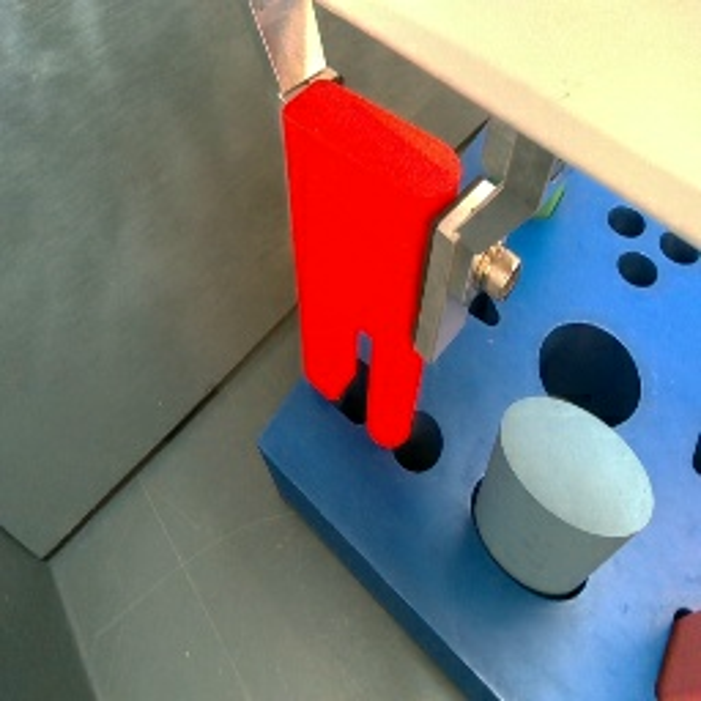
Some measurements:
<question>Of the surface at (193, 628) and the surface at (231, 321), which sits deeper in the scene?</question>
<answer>the surface at (231, 321)</answer>
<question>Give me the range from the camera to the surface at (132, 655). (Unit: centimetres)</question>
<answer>20.7 cm</answer>
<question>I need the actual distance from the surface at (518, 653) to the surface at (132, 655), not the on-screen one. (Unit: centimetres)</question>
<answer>17.7 cm</answer>
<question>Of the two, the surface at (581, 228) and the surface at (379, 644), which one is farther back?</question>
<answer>the surface at (581, 228)</answer>
